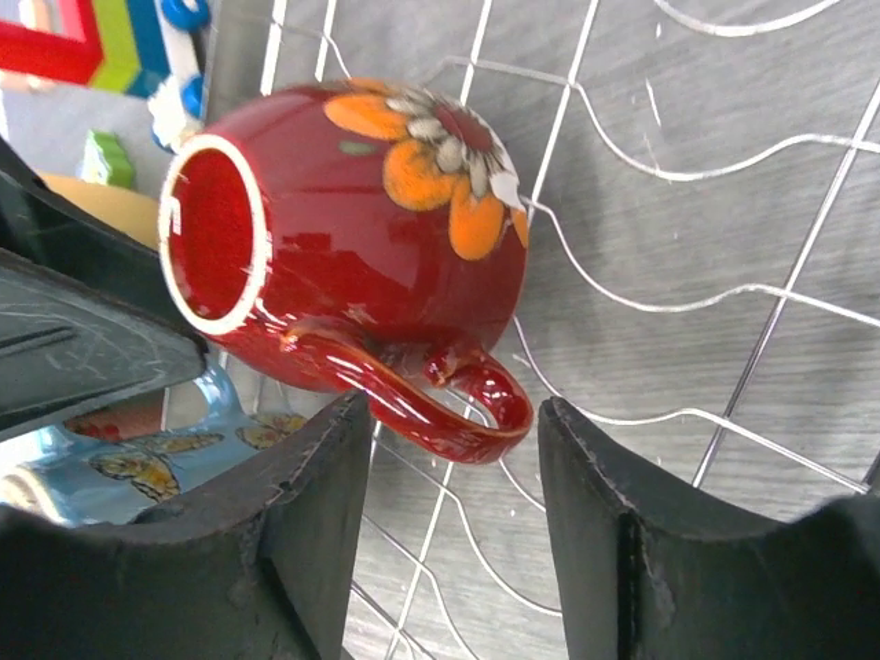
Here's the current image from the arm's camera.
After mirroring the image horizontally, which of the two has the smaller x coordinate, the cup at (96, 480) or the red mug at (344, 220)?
The red mug
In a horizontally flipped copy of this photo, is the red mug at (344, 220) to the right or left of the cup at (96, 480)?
Left
